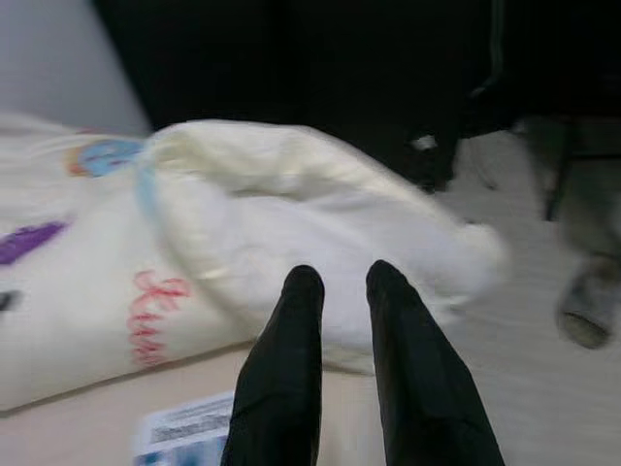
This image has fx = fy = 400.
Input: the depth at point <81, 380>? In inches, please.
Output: 14.9 inches
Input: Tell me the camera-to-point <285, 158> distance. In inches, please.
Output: 14.4 inches
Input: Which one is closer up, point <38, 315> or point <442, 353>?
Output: Point <442, 353>
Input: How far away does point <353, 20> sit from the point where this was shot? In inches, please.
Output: 34.7 inches
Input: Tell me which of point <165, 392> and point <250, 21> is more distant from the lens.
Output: Point <250, 21>
